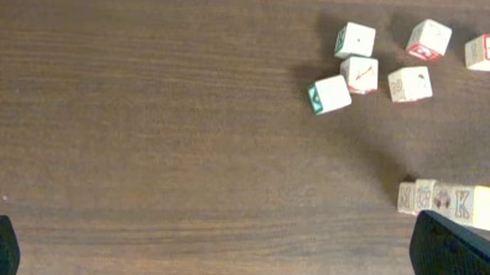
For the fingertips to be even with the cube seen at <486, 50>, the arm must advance 334 mm.
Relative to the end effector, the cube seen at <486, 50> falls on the right.
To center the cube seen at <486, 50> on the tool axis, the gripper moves 288 mm right and 74 mm down.
